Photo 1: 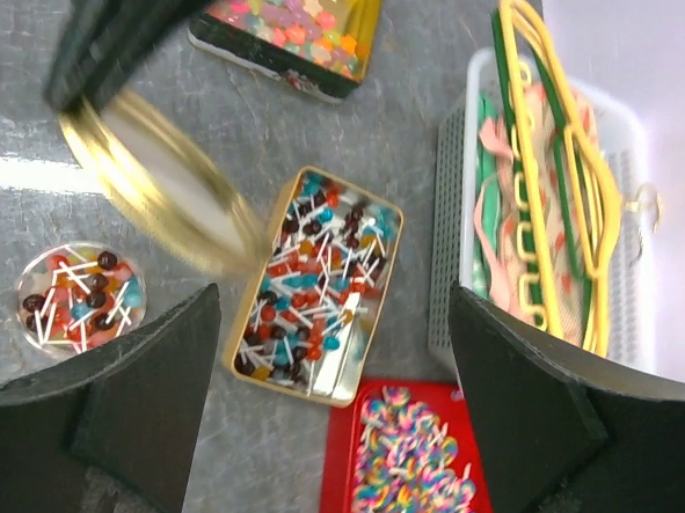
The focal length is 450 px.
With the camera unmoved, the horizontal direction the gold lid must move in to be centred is right.
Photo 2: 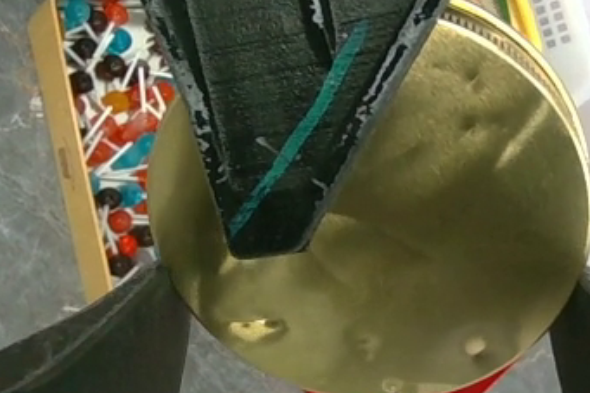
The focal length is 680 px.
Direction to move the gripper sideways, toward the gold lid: right.
